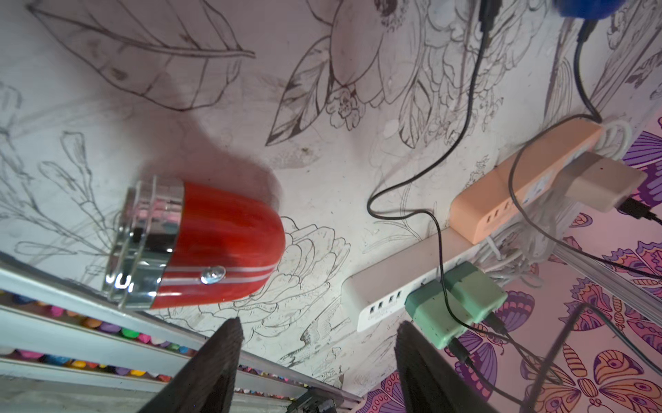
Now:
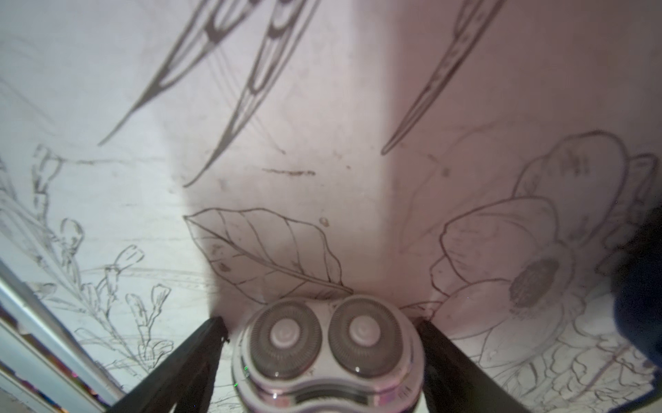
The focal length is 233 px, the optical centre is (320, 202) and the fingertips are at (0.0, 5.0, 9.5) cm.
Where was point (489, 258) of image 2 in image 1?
out of view
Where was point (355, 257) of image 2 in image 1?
[233, 4]
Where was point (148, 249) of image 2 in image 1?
[18, 80]
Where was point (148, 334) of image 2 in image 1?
[97, 211]
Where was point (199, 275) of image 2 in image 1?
[99, 98]
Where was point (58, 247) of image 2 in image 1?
out of view
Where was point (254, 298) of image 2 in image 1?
[172, 107]
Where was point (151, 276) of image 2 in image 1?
[48, 123]
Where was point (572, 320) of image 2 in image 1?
[426, 15]
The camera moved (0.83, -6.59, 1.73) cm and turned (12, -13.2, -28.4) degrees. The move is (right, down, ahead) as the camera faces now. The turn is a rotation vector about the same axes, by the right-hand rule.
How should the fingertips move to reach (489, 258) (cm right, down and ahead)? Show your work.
Match in image 1: out of view, so can't triangulate
Estimated depth ≈ 7.7 cm
Right of the camera = (x − centre x) × depth ÷ focal length = (489 − 320) × 7.7 ÷ 233 = 5.6 cm
Down from the camera = (y − centre y) × depth ÷ focal length = (258 − 202) × 7.7 ÷ 233 = 1.9 cm
From the fingertips = (right, down, depth) − fingertips = (5.6, 1.9, 7.7) − (0.0, 5.0, 9.5) = (5.6, -3.1, -1.8) cm
Between the fingers? no
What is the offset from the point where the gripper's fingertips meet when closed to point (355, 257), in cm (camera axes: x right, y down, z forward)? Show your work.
Match in image 1: (233, 4)
Lens distortion: small
Without the rotation = (233, 4) rotated by (-12, 13.2, 28.4) degrees = (373, 74)
Parallax in y = 74 − 257 = -183 px
Pixels from centre = 74 − 202 = -128 px
Depth = (focal length × move down − pixels from centre × move ahead) ÷ parallax = (233 × (-6.59) − (-128) × 1.73) ÷ (-183) = (-1535.47 − (-221.44)) ÷ (-183) = -1314.03 ÷ (-183) = 7.2 cm
Right of the camera = (x − centre x) × depth ÷ focal length = (355 − 320) × 7.2 ÷ 233 = 1.1 cm
Down from the camera = (y − centre y) × depth ÷ focal length = (257 − 202) × 7.2 ÷ 233 = 1.7 cm
From the fingertips = (right, down, depth) − fingertips = (1.1, 1.7, 7.2) − (0.0, 5.0, 9.5) = (1.1, -3.3, -2.3) cm
Between the fingers? no
